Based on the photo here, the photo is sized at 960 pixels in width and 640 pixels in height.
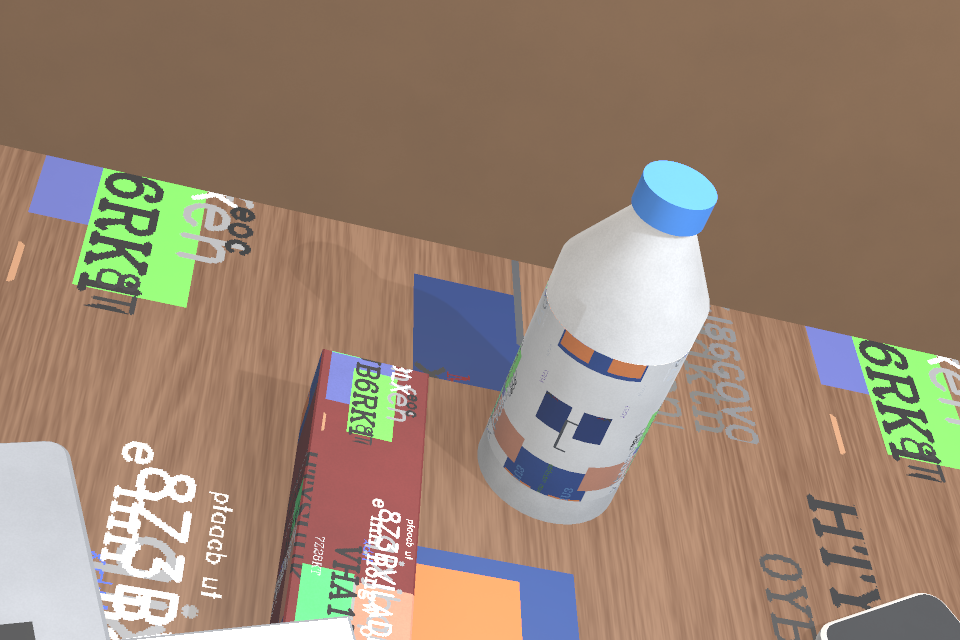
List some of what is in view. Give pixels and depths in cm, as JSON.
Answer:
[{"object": "bottle", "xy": [601, 352], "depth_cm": 61.2}]

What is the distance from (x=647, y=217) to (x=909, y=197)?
0.304 metres

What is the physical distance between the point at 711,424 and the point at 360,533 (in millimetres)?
235

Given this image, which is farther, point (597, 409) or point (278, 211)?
point (278, 211)

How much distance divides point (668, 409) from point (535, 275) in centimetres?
10.2

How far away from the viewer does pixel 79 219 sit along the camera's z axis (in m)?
0.728

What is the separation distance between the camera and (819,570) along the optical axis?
700mm

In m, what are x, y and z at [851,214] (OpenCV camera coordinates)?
(0.201, -0.057, 0.852)

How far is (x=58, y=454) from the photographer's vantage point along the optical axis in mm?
604

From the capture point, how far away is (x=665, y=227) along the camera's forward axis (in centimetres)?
59.2

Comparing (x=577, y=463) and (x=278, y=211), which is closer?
(x=577, y=463)

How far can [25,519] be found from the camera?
57.6 cm

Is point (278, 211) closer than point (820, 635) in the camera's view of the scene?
No

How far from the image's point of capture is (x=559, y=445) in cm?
64.4

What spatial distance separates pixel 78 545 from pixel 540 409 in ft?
0.619

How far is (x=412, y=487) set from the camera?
0.604 metres

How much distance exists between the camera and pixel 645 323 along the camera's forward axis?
603 millimetres

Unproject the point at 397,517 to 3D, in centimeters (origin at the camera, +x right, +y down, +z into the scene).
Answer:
(-3.1, 7.4, 59.0)
